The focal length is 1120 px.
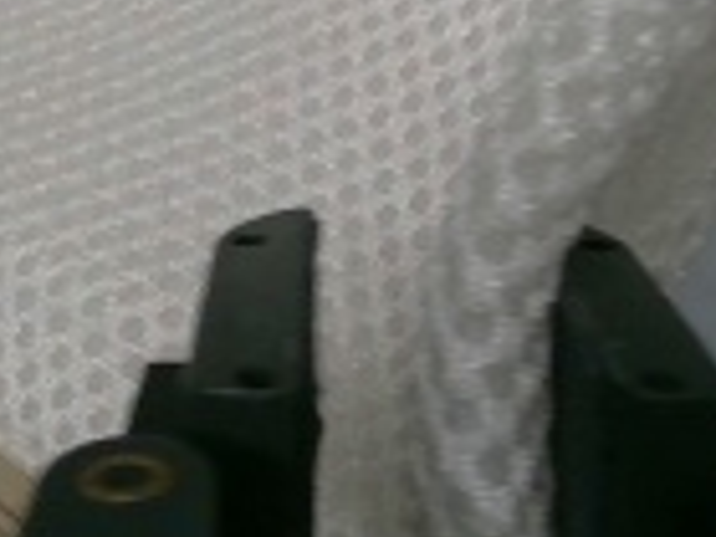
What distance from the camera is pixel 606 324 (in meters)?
0.08

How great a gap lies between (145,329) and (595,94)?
0.05 m

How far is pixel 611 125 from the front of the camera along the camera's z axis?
9.4 centimetres

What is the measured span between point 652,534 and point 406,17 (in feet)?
0.22

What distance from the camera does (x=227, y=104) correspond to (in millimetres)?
127

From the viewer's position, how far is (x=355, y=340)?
10.3 centimetres

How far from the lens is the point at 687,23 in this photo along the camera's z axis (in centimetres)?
9.4

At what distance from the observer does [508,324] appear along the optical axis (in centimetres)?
8.9

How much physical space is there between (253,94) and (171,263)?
2.3 cm

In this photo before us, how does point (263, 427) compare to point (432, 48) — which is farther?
point (432, 48)

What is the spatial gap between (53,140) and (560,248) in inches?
2.71

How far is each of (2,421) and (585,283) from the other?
0.202 feet

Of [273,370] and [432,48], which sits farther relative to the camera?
[432,48]

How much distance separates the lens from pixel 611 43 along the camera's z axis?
94 mm

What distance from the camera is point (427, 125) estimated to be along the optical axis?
0.11 metres

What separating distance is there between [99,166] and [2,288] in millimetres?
18

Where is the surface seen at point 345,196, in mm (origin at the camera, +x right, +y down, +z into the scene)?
(-1, -7, 113)

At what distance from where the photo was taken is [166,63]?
134 millimetres

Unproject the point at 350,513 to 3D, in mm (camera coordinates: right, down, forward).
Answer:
(-1, 21, 97)

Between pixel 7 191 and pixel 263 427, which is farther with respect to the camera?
pixel 7 191

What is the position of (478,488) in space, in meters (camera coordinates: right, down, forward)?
(0.009, 0.017, 0.087)
